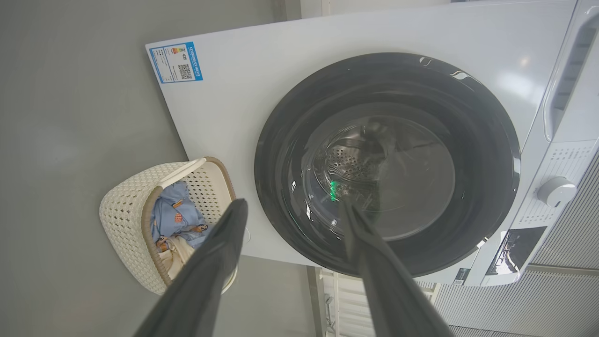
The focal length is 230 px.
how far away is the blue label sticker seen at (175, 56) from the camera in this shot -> 43 cm.
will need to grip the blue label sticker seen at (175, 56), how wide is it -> 7 cm.
